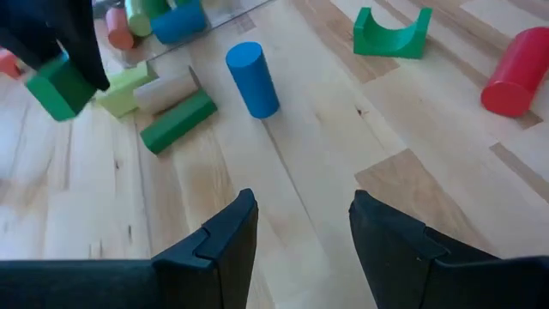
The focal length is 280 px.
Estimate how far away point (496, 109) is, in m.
0.198
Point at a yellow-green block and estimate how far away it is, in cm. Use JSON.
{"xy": [124, 81], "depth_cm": 28.5}
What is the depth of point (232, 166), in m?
0.235
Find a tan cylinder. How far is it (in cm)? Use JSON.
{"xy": [163, 90], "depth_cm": 27.2}
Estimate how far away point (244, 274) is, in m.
0.080
